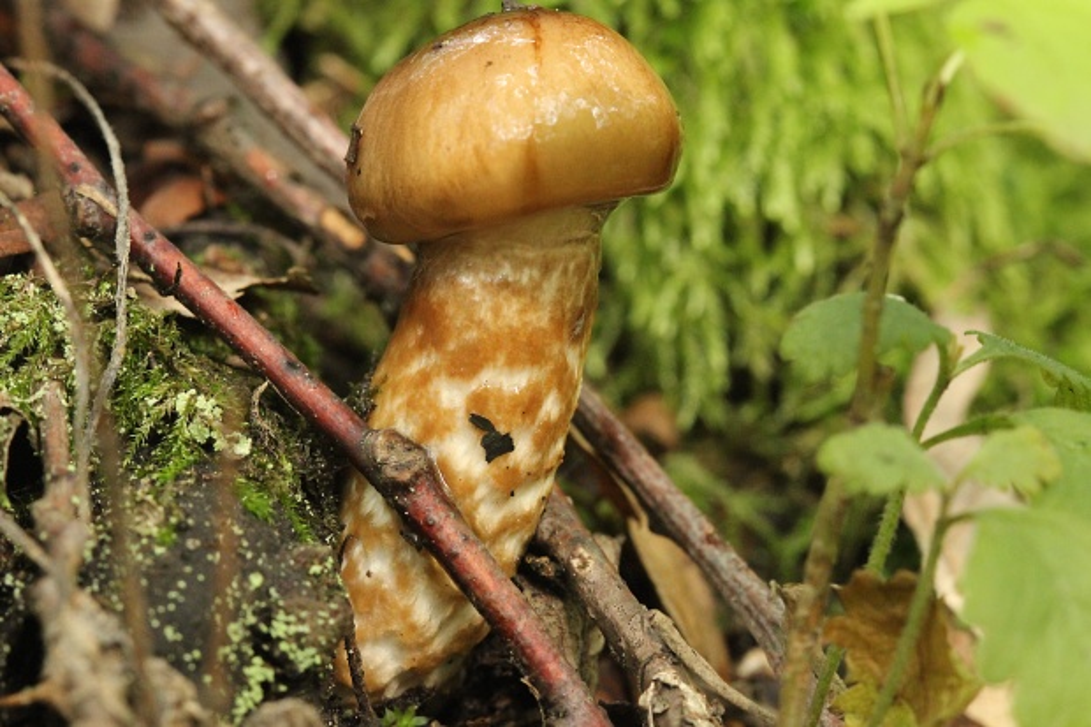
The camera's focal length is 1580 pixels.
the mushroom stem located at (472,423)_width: 3 centimeters
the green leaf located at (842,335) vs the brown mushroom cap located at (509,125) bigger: the brown mushroom cap
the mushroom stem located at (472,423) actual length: 8 centimeters
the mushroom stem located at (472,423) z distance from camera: 24 centimeters
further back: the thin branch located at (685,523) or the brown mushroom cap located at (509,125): the thin branch
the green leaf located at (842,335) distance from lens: 20 centimeters
